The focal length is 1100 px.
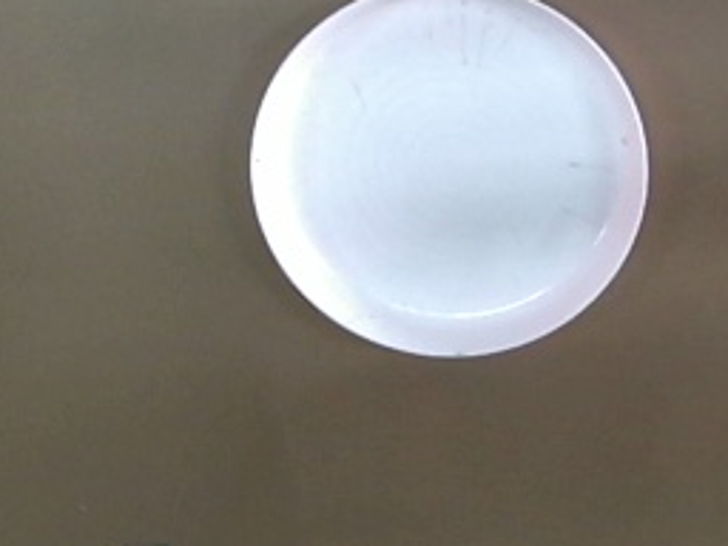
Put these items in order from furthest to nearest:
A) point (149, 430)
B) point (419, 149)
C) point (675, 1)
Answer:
1. point (149, 430)
2. point (419, 149)
3. point (675, 1)

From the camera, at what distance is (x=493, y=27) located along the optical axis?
50.5cm

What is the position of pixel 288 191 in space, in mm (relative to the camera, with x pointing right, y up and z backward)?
(-34, 40, -545)

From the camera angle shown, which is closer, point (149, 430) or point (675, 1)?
point (675, 1)

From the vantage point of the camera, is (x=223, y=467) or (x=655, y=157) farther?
(x=223, y=467)

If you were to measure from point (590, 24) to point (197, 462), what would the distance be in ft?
1.010

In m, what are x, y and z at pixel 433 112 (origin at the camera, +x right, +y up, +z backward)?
(0.034, 0.077, -0.525)

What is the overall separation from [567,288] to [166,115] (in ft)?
0.687

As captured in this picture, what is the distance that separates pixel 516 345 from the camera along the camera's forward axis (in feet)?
1.793

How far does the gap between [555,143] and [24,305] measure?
0.907ft

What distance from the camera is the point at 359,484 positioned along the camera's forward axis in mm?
610

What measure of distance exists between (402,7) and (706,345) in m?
0.232

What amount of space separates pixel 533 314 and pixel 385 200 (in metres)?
0.093

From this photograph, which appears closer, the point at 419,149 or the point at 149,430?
the point at 419,149

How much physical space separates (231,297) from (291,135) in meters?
0.093

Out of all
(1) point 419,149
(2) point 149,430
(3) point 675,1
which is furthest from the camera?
(2) point 149,430

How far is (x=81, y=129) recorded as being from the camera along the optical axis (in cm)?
55.2

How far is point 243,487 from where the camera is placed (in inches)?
24.32

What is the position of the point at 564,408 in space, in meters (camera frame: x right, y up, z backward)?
(0.106, -0.071, -0.579)

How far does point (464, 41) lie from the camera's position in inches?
20.06

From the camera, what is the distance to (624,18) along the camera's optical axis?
0.498 m

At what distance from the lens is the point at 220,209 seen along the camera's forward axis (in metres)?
0.559

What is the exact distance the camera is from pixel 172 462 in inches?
24.28
